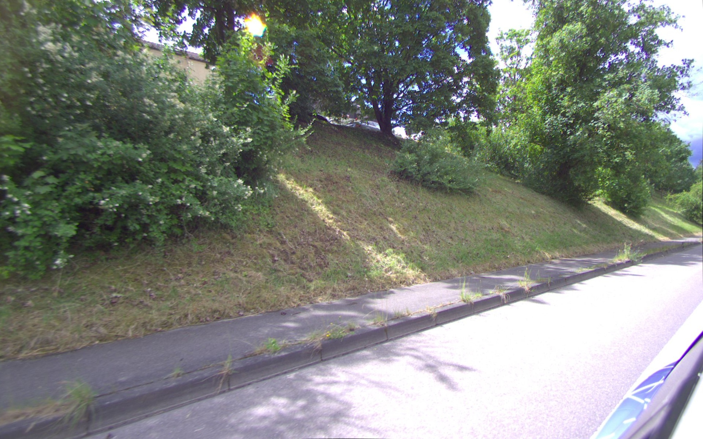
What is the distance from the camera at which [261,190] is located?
24.0ft

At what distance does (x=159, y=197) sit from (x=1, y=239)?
175 cm

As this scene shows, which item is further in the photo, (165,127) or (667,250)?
(667,250)

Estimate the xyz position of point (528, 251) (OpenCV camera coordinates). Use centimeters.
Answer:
(562, 106, 1124)

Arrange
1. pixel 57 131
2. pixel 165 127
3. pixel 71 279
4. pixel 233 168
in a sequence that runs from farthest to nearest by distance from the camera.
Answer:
pixel 233 168
pixel 165 127
pixel 57 131
pixel 71 279

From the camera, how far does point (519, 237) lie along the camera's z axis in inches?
485

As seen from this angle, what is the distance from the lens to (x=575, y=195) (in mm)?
20993

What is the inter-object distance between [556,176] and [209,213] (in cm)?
2240

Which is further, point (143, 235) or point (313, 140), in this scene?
point (313, 140)

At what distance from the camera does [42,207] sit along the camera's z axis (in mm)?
4201

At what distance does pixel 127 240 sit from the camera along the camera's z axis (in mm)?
5155

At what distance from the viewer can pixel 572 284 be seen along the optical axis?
8079 mm

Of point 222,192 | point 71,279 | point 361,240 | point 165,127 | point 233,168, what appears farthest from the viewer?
point 361,240

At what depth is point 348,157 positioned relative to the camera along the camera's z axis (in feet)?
45.0

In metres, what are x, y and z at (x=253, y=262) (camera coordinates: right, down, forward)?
(-1.54, 0.76, 6.00)

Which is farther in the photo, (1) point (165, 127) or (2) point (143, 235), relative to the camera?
(1) point (165, 127)

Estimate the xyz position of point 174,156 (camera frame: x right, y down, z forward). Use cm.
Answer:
(-263, -87, 556)

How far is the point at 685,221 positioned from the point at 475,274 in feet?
121

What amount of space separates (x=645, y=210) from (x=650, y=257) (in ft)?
53.5

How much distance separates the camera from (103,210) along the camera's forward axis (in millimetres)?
5318

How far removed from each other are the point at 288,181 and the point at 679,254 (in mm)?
16338

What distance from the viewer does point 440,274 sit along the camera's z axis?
7876 mm

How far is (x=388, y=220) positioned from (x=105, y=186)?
20.9 ft
